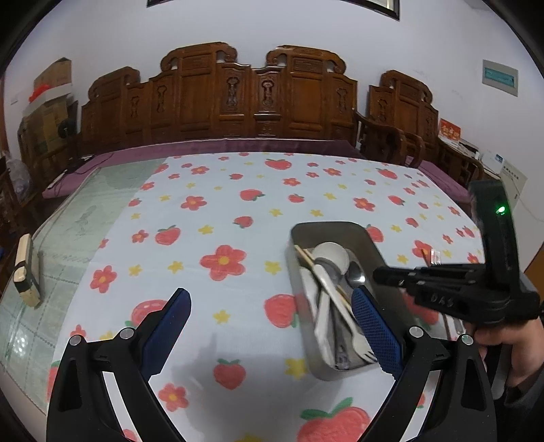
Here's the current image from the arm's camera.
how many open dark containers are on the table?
just one
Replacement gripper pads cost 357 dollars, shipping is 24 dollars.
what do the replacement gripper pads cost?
The replacement gripper pads cost 357 dollars.
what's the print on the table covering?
It has red strawberries and flowers on a white background, with smaller yellow flowers too.
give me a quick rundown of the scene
A table with a patterned white cover fills most of the view, with a dark open container of utensils on it. Carved wooden seating lines the wall behind. A hand on the right holds a black device, and dark gripper parts show along the bottom edge.
When you look at this photo, can you tell me which of the two, the carved wooden bench at (252, 99) or the point at (367, 240), is positioned farther away from the camera that took it?
carved wooden bench
